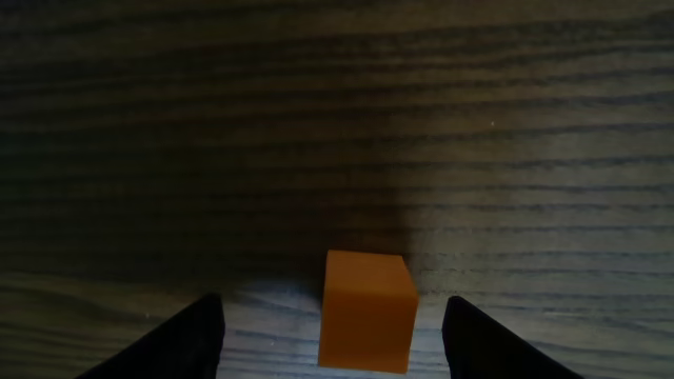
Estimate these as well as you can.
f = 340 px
<question>Is the orange cube seen at [365, 312] left or right of the gripper, and by how much? Answer in a sentence.</question>
<answer>The left/right gap between the gripper fingers and the orange cube seen at [365, 312] measures 0.010 m to the right.</answer>
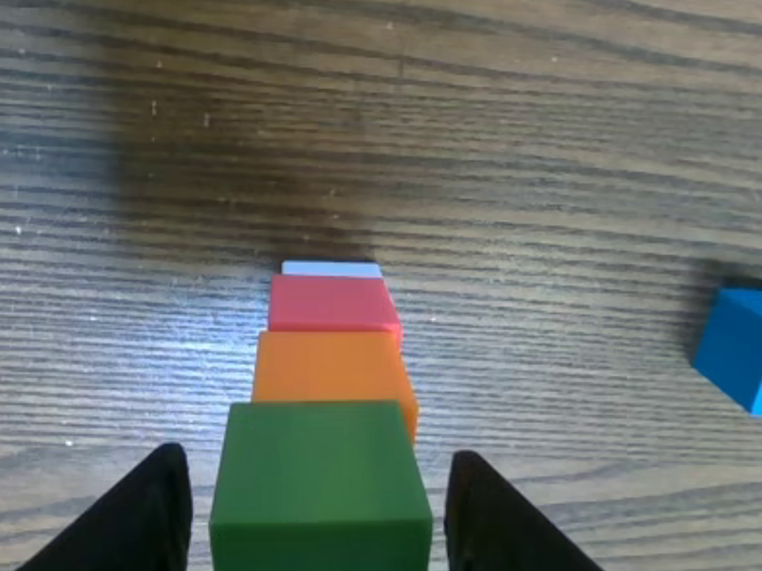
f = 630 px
<question>Is the red cube seen at [330, 299] left or right of the gripper, and by how much? Answer in a sentence.</question>
<answer>The left/right gap between the gripper fingers and the red cube seen at [330, 299] measures 0.002 m to the right.</answer>
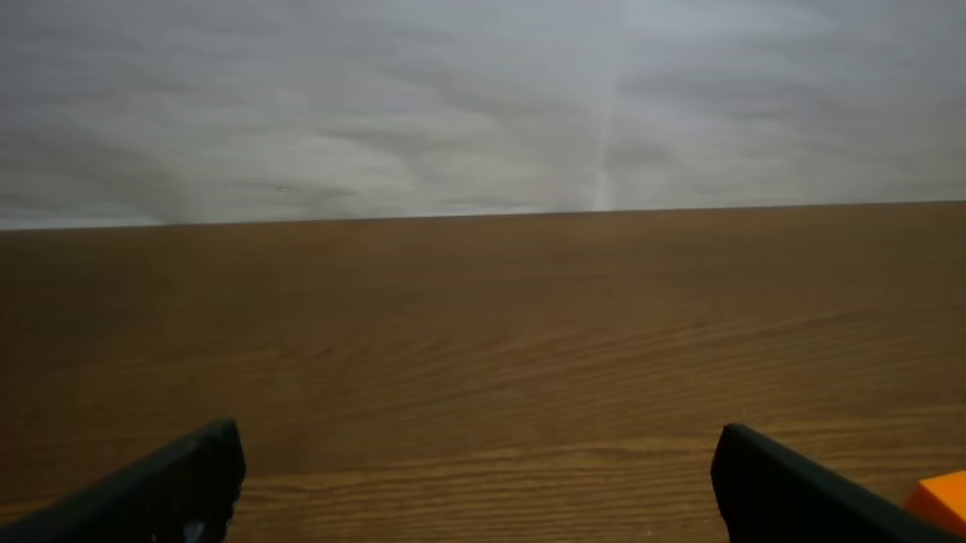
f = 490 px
<question>Is the orange cube seen at [939, 498] left or right of the gripper, and by how much? Answer in a sentence.</question>
<answer>The left/right gap between the gripper fingers and the orange cube seen at [939, 498] measures 0.194 m to the right.</answer>
